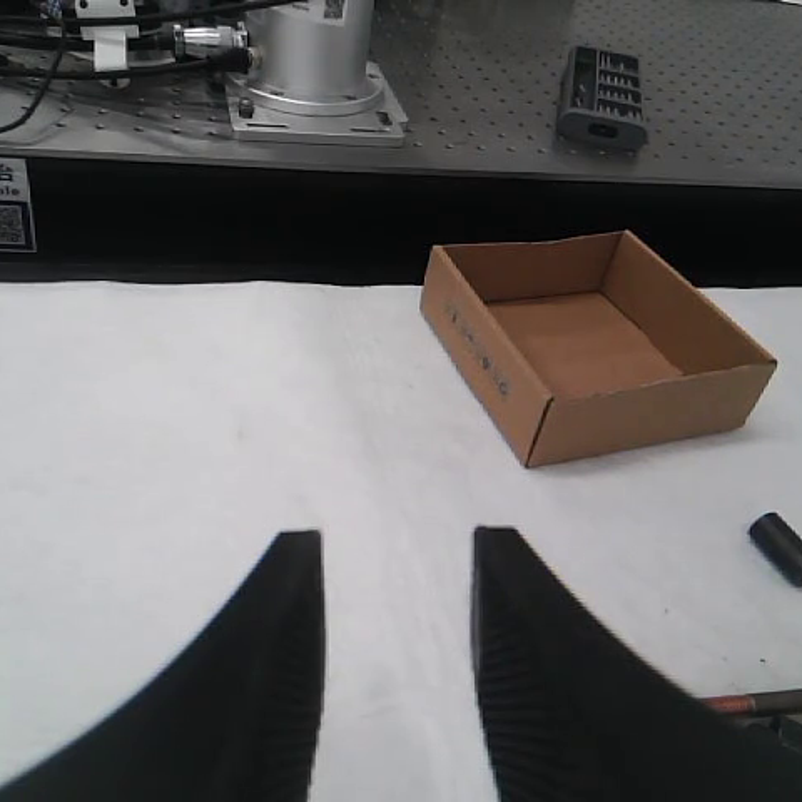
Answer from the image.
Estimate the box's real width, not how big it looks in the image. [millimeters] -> 172 mm
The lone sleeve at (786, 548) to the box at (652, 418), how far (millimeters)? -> 90 mm
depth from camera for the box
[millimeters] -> 450 mm
